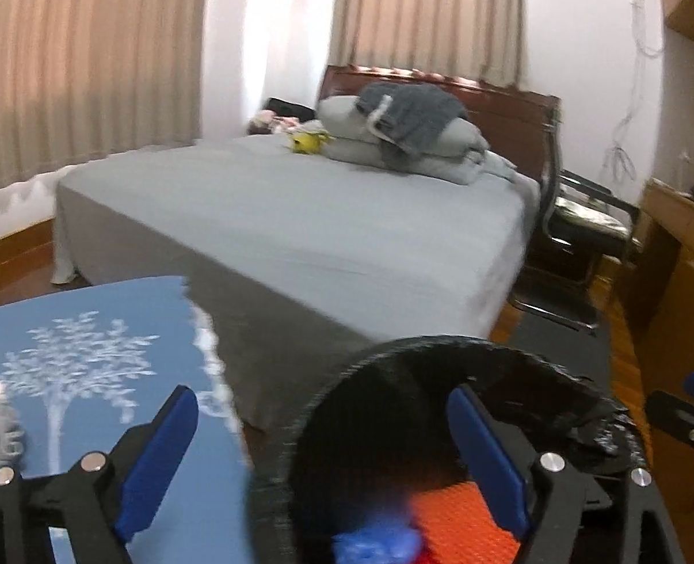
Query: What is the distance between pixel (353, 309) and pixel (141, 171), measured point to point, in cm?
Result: approx. 111.7 cm
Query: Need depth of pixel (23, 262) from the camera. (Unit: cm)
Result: approx. 138.1 cm
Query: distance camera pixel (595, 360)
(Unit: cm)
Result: approx. 119.1 cm
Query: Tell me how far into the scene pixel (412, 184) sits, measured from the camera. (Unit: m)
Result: approx. 1.264 m
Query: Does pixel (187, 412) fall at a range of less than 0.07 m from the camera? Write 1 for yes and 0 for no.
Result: 0
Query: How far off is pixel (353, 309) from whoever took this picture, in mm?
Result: approx. 529 mm
